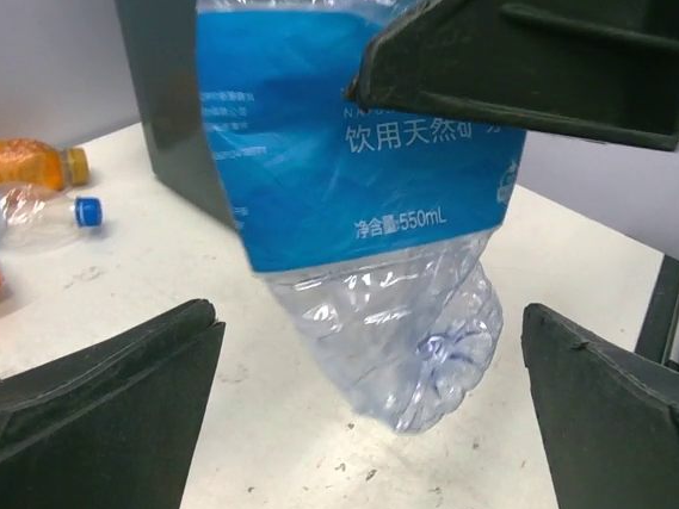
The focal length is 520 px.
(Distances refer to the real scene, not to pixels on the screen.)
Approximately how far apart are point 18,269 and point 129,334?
48.4 centimetres

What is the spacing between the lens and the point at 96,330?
0.481 m

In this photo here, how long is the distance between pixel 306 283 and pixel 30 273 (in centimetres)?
47.9

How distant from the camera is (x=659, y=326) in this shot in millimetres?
568

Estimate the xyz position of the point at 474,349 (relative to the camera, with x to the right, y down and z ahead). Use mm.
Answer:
(40, 28, 149)

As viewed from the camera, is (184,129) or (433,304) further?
(184,129)

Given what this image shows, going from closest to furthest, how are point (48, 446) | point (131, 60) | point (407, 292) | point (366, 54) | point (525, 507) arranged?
point (48, 446)
point (366, 54)
point (407, 292)
point (525, 507)
point (131, 60)

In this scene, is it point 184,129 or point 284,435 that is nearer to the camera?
point 284,435

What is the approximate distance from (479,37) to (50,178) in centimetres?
59.2

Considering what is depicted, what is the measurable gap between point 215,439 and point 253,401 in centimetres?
4.4

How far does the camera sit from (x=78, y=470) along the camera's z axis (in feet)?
0.286

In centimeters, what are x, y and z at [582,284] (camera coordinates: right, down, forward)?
(29.8, 3.7, 60.7)

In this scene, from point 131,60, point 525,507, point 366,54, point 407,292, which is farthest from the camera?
point 131,60

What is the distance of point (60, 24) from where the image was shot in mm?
601

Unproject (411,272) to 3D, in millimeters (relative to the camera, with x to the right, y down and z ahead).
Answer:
(20, 5, 141)

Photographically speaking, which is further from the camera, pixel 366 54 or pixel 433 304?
pixel 433 304

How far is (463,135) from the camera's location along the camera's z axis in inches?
5.16

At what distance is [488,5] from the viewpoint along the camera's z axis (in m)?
0.105

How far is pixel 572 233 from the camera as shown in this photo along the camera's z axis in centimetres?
68.4

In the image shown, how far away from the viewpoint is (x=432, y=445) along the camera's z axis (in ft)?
1.415

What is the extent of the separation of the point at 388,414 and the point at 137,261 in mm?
460

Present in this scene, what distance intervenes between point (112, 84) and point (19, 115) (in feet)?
0.402

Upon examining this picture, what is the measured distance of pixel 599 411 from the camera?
89mm
